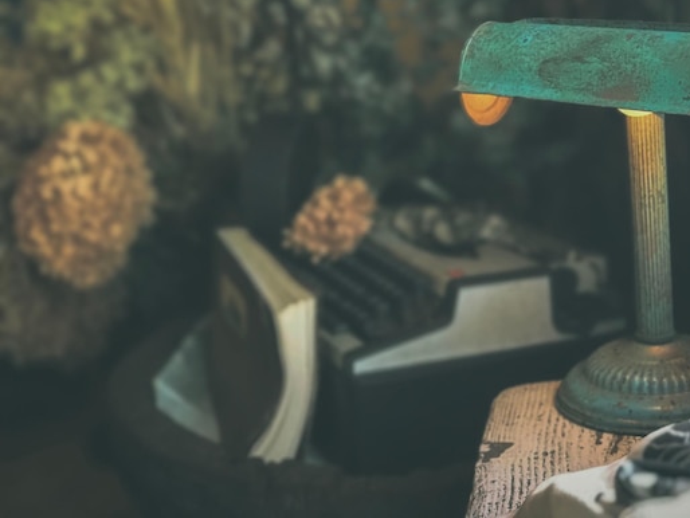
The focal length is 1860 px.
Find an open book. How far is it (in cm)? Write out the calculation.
Position in the image: (261, 350)
Edges: (244, 230), (269, 460)
Span in pixels = sqrt((269 - 244)^2 + (460 - 230)^2) = 231 px
True span: about 23.3 cm
Distance from the camera = focal length * true span / span in pixels = 1860 * 23.3 / 231 = 187.6 cm
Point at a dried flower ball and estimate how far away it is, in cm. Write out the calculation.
Position in the image: (82, 203)
Edges: (61, 279), (105, 124)
Span in pixels = sqrt((105 - 61)^2 + (279 - 124)^2) = 161 px
True span: about 19.0 cm
Distance from the camera = focal length * true span / span in pixels = 1860 * 19.0 / 161 = 219.5 cm
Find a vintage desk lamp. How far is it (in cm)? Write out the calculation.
Position in the image: (643, 95)
Edges: (619, 23), (671, 422)
Span in pixels = sqrt((671 - 619)^2 + (422 - 23)^2) = 402 px
True span: about 31.5 cm
Distance from the camera = focal length * true span / span in pixels = 1860 * 31.5 / 402 = 145.7 cm
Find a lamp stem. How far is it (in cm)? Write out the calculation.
Position in the image: (651, 226)
Edges: (646, 116), (657, 344)
Span in pixels = sqrt((657 - 646)^2 + (344 - 116)^2) = 228 px
True span: about 18.5 cm
Distance from the camera = focal length * true span / span in pixels = 1860 * 18.5 / 228 = 150.9 cm
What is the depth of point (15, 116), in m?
2.288
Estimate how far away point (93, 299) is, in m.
2.343
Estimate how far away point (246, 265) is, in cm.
196.1
